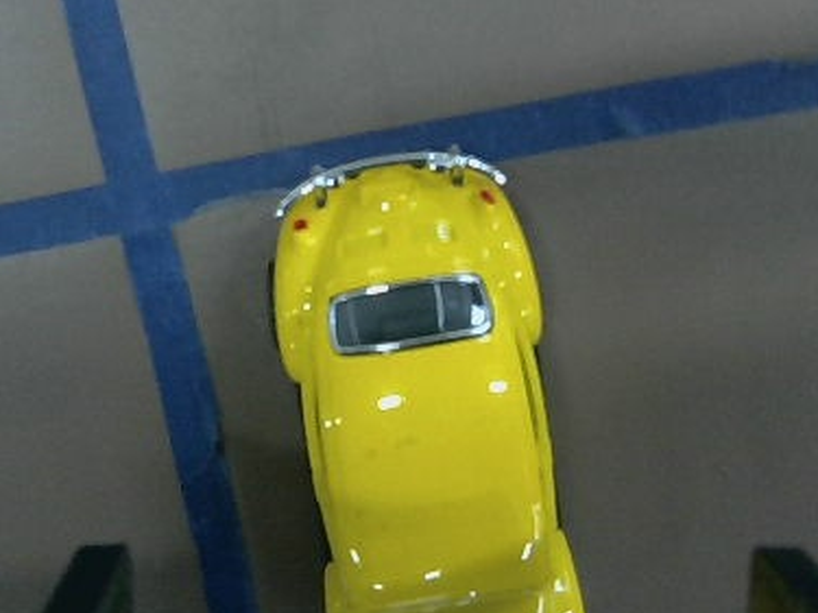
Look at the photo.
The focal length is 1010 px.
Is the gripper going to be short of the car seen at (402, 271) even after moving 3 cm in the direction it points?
No.
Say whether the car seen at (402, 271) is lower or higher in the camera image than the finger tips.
Higher.
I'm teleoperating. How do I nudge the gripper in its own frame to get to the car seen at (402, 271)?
Left: 0.4 cm, up: 4.6 cm and forward: 1.4 cm.
